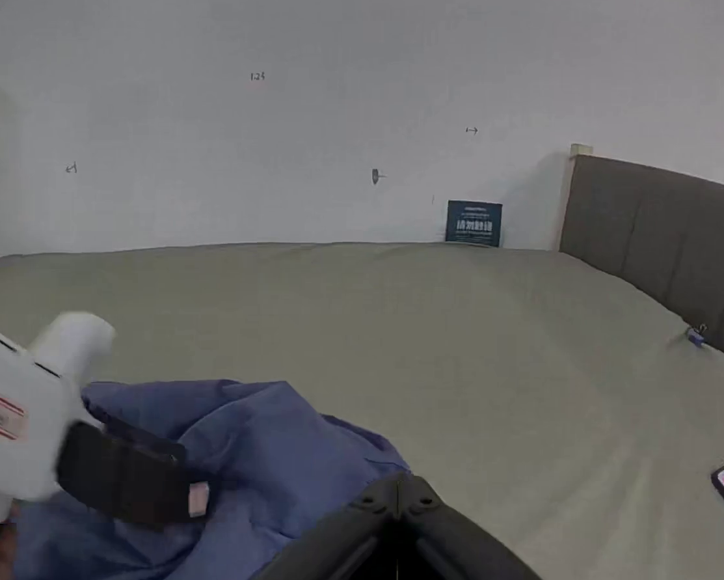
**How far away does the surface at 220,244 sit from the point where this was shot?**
approximately 99 centimeters

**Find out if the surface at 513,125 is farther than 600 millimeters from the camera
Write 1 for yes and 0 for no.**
1

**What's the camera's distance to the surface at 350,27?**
approximately 85 centimeters

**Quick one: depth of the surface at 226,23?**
approximately 82 centimeters

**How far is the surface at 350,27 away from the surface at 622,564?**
approximately 117 centimeters

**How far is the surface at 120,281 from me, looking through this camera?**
approximately 73 centimeters

